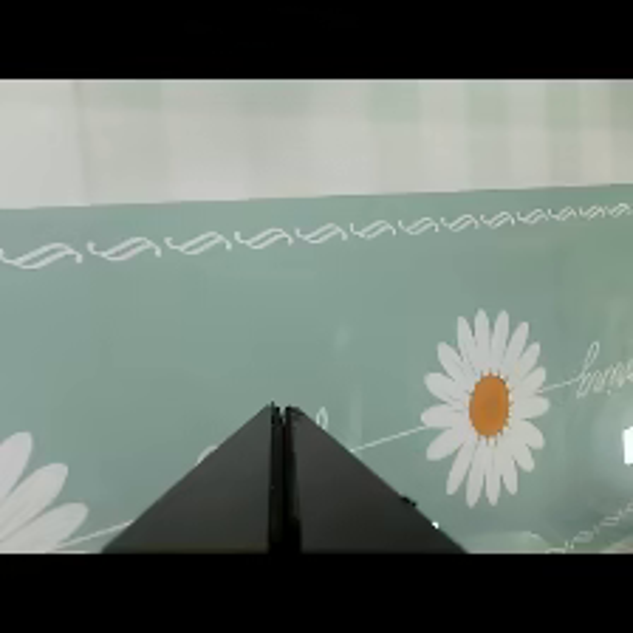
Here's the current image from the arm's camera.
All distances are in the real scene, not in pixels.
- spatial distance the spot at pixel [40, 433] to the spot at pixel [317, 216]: 7 inches.
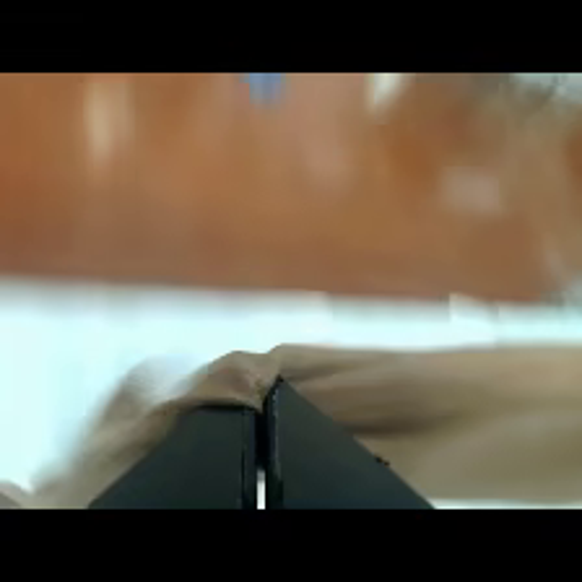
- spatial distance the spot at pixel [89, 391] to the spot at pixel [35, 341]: 3 inches.
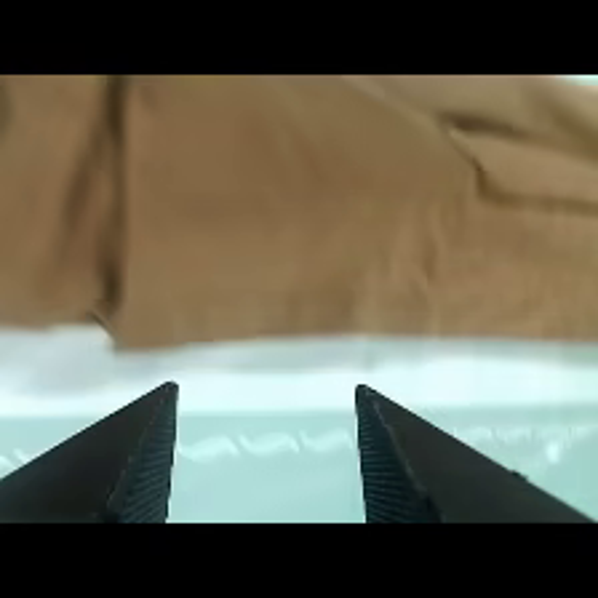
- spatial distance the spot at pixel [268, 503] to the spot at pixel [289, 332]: 3 inches.
